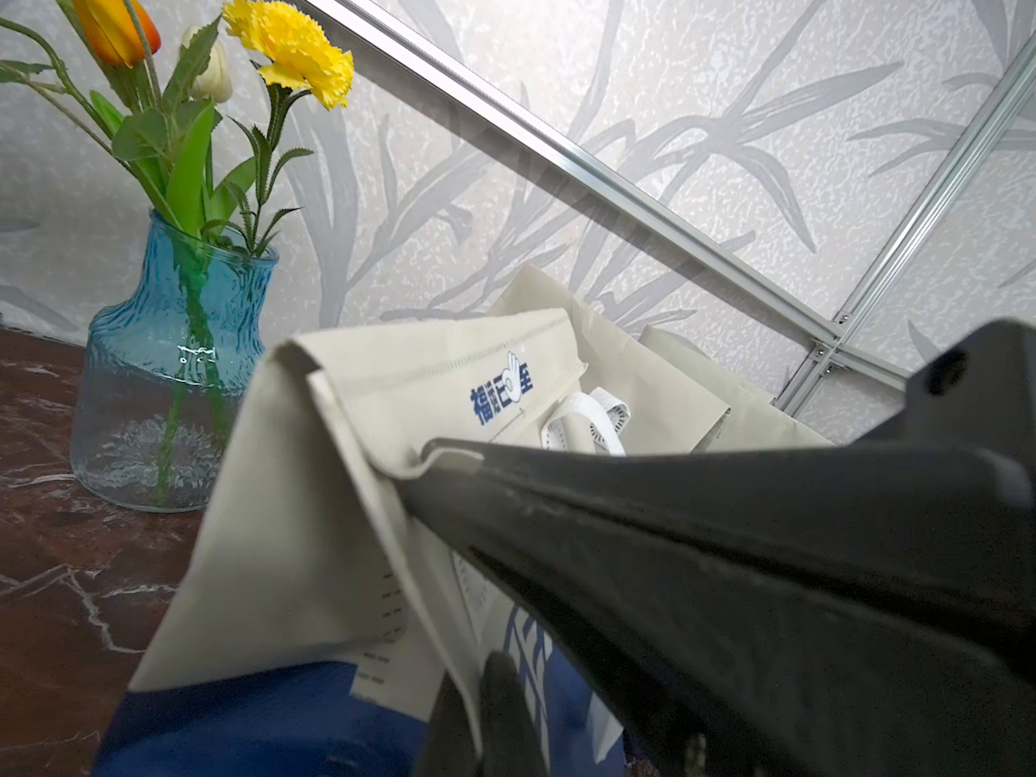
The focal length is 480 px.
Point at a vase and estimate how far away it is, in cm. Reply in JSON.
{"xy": [171, 352], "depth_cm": 33.1}
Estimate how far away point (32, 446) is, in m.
0.359
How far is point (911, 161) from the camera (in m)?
0.759
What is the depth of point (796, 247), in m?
0.770
